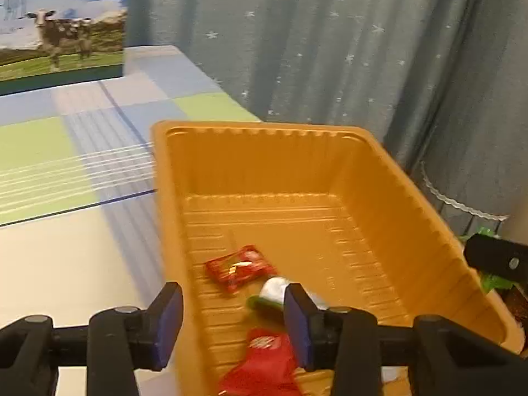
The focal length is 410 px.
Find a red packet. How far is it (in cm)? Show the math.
Position in the image: (247, 264)
Opposite edges: (213, 279), (265, 258)
Apparent span = sqrt((265 - 213)^2 + (279 - 258)^2) = 56 px
True span: about 4.3 cm
Distance from the camera = focal length * true span / apparent span = 410 * 4.3 / 56 = 31.5 cm
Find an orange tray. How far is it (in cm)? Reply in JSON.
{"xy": [321, 199], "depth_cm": 40.7}
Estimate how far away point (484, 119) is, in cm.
100.2
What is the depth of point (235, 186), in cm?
38.5
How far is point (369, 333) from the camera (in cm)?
8.7
